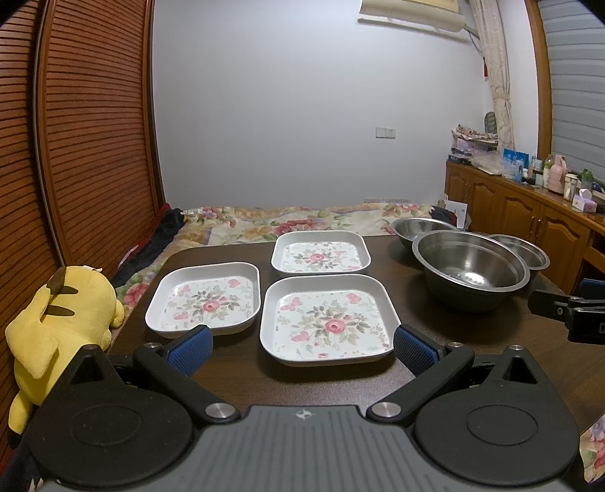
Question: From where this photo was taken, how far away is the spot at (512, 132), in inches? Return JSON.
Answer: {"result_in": 63}

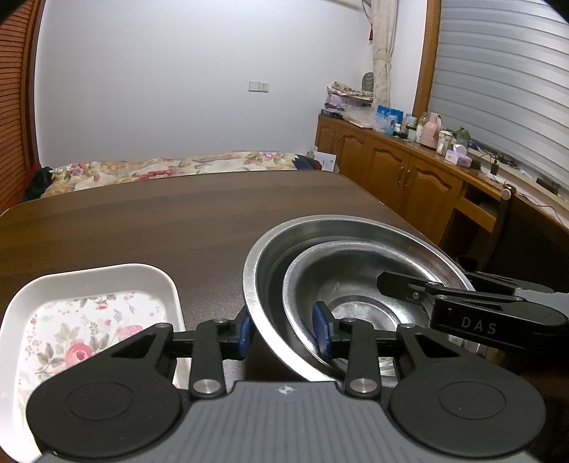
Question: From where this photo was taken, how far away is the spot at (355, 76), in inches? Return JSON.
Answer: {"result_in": 81}

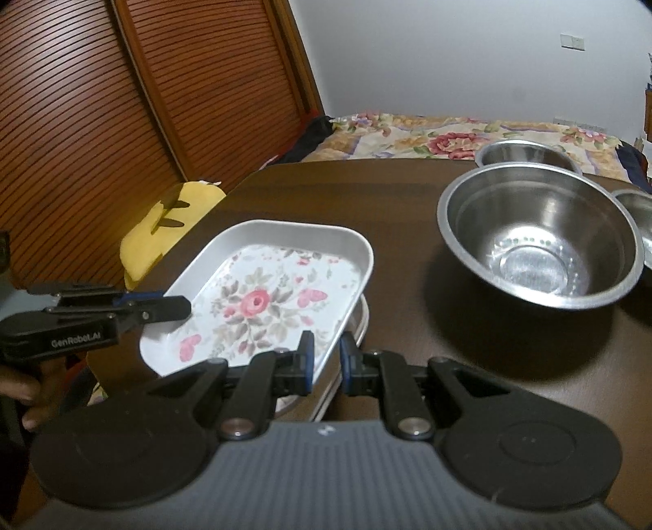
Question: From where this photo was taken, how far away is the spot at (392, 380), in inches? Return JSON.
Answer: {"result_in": 3}

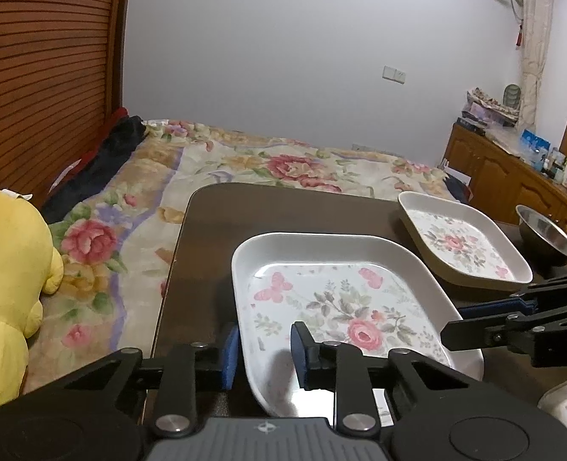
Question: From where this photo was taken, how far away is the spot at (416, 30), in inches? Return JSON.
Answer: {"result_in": 68}

